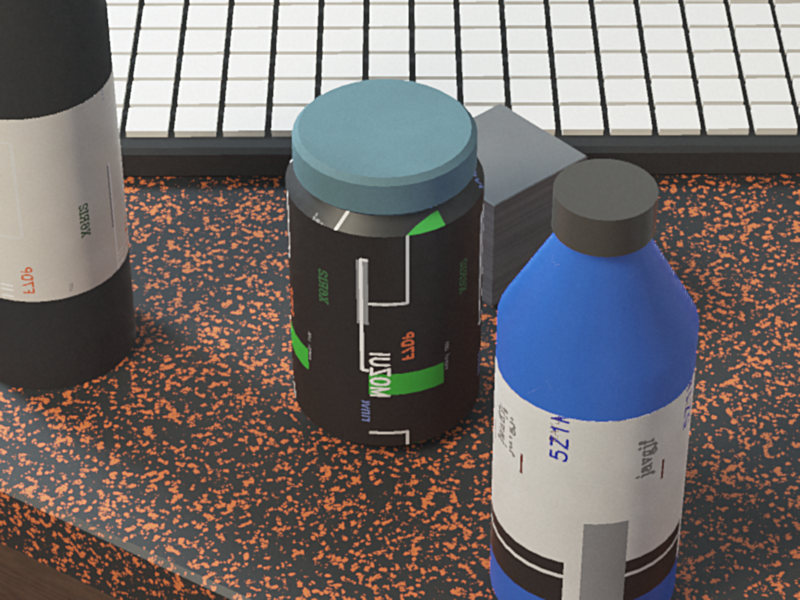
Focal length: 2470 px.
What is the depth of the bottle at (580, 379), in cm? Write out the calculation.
True span ≈ 5.9 cm
Edge pixels: (495, 377), (693, 383)
Span in the image = √((693 − 495)² + (383 − 377)²) = 198 px
Depth = focal length × true span / span in the image = 2470 × 5.9 / 198 = 73.6 cm
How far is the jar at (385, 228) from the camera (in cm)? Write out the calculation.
True span ≈ 12.4 cm
Edge pixels: (385, 79), (385, 446)
Span in the image = 446 − 79 = 367 px
Depth = focal length × true span / span in the image = 2470 × 12.4 / 367 = 83.5 cm
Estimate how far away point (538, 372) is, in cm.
71.6
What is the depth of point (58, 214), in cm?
82.7
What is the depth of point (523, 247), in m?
0.904
